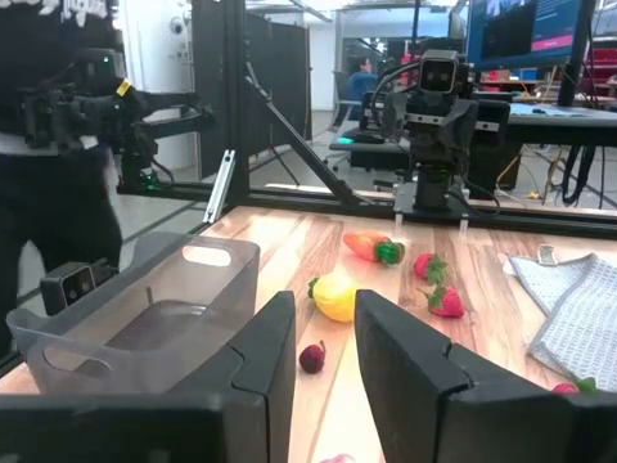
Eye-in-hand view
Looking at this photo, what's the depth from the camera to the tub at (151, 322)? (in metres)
I'd say 0.430 metres.
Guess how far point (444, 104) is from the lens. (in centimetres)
Somewhere near 54.8 centimetres.
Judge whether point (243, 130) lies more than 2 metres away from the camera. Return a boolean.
false
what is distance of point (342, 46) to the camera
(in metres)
Its depth is about 4.690 metres.
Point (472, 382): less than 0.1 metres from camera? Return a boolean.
true
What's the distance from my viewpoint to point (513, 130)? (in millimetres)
Looks like 1079 millimetres.
